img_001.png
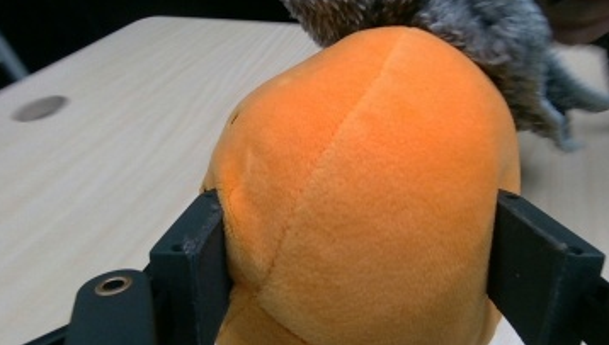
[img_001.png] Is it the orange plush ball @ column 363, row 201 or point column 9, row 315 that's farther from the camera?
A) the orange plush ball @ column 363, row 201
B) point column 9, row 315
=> B)
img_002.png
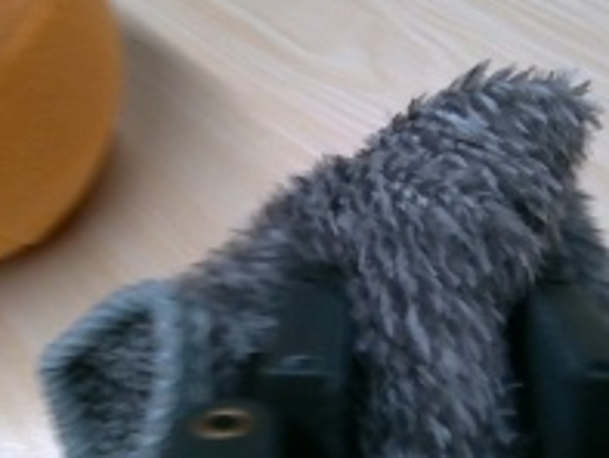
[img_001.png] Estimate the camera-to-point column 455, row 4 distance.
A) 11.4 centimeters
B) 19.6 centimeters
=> A)
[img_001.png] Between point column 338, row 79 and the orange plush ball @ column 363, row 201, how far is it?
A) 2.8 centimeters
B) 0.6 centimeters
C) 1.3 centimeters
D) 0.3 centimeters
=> A)
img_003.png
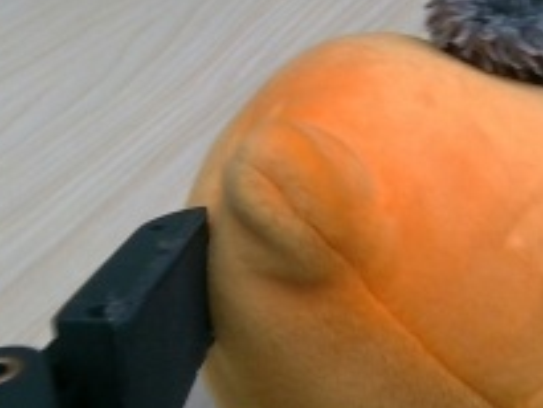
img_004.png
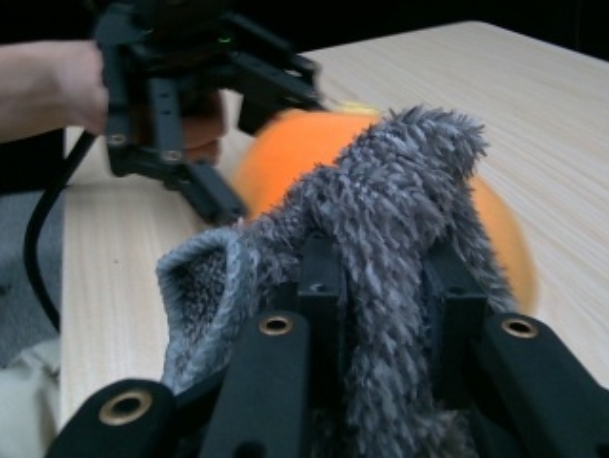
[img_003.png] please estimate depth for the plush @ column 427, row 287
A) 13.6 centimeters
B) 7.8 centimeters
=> B)
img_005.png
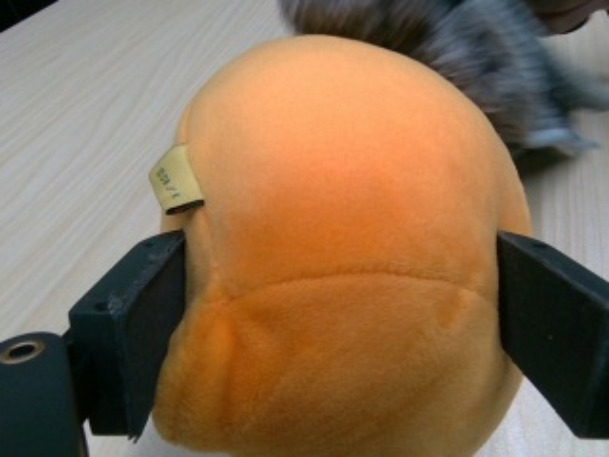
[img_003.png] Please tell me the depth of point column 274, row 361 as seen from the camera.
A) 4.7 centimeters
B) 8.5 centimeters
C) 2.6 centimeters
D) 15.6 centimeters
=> B)
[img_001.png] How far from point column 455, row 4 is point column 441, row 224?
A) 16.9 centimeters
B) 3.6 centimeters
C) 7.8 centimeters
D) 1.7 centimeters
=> C)
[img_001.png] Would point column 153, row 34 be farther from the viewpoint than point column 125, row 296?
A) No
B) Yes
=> B)
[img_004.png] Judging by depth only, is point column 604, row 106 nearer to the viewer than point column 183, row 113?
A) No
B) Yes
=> A)
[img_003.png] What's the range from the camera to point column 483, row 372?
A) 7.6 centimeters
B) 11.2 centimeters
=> A)
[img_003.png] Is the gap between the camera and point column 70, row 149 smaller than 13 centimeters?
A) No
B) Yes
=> A)
